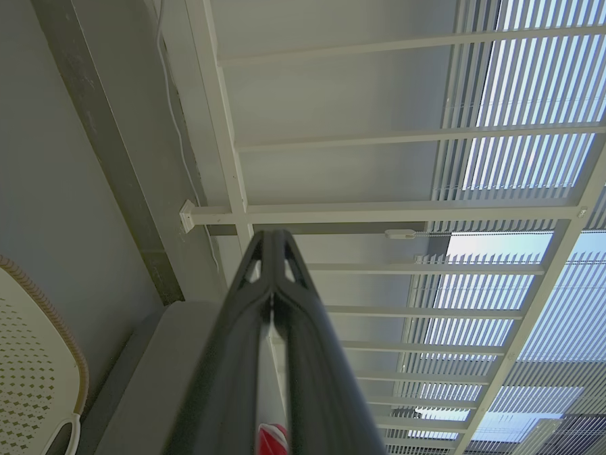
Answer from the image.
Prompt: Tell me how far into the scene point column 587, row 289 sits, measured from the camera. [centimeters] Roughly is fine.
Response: 122

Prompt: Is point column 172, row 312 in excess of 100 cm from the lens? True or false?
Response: False.

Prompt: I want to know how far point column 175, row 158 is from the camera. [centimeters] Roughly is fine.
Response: 85

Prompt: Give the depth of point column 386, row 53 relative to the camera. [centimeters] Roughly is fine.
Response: 86

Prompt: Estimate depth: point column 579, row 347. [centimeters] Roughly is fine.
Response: 138

